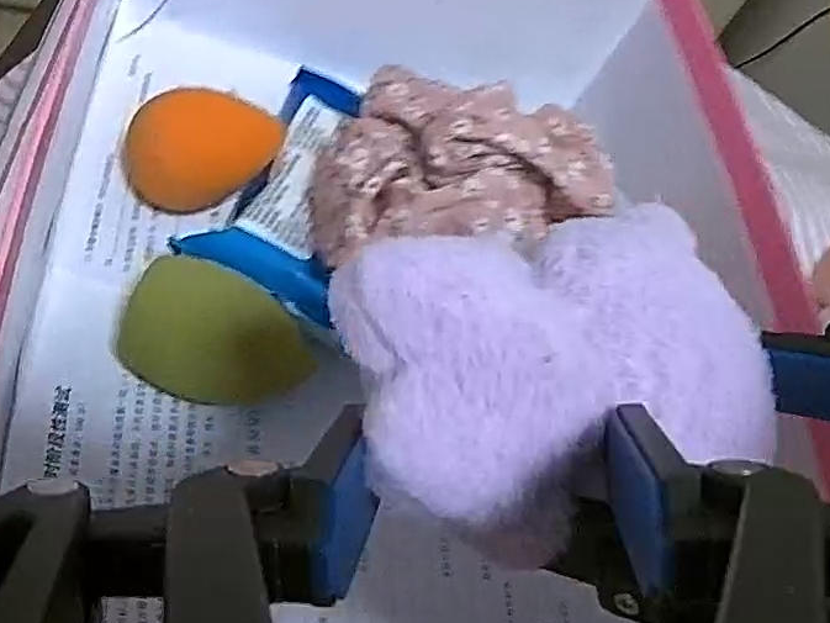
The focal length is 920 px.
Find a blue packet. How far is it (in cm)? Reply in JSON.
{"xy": [281, 194], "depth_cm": 28.9}
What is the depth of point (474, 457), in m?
0.14
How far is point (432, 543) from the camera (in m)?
0.26
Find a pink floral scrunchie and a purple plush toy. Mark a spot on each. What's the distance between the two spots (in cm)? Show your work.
Pink floral scrunchie: pixel (454, 169), depth ≈ 26.1 cm
Purple plush toy: pixel (553, 342), depth ≈ 14.5 cm
Difference across the image ≈ 3.8 cm
Depth difference = 26.1 - 14.5 = 11.6 cm
Total distance = √(difference across the image² + depth difference²) = √(3.8² + 11.6²) = 12.2 cm
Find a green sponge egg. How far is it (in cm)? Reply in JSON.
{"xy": [207, 336], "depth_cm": 24.3}
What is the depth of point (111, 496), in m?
0.22
